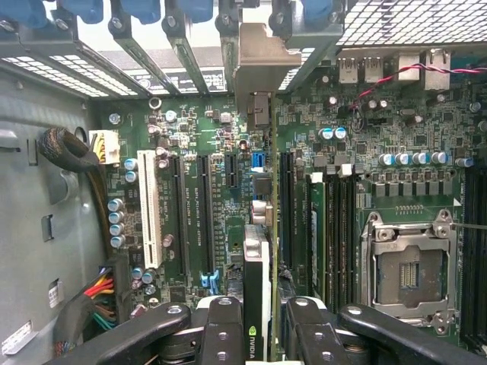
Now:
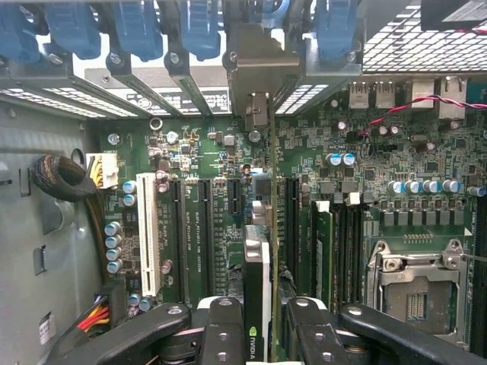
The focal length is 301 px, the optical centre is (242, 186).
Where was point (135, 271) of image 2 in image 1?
[138, 246]
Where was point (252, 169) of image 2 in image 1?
[248, 145]
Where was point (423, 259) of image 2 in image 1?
[414, 229]
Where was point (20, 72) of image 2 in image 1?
[29, 36]
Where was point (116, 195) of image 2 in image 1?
[117, 173]
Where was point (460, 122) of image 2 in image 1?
[447, 95]
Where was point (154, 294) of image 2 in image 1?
[156, 267]
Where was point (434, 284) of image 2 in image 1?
[426, 252]
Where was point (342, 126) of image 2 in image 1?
[333, 101]
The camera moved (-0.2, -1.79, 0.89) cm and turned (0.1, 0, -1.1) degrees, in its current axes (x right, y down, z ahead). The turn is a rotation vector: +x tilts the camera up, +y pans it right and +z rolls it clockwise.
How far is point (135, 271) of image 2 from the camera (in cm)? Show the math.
Same point in image 1: (138, 246)
Lens distortion: small
With the camera's turn undone = (138, 246) rotated by (-0.1, 0, 1.1) degrees = (137, 245)
Parallax in y = 245 - 271 = -26 px
Pixels from centre = 245 - 186 = 59 px
Depth = (focal length * move down - pixels from centre * move ahead) / parallax = (301 * (-1.79) - 59 * 0.89) / (-26) = (-538.79 - 52.51) / (-26) = -591.3 / (-26) = 22.7 cm
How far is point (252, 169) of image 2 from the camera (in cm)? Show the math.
Same point in image 1: (248, 145)
Lens distortion: small
With the camera's turn undone = (248, 145) rotated by (-0.1, 0, 1.1) degrees = (249, 146)
Parallax in y = 146 - 169 = -23 px
Pixels from centre = 146 - 186 = -40 px
Depth = (focal length * move down - pixels from centre * move ahead) / parallax = (301 * (-1.79) - (-40) * 0.89) / (-23) = (-538.79 - (-35.6)) / (-23) = -503.19 / (-23) = 21.9 cm
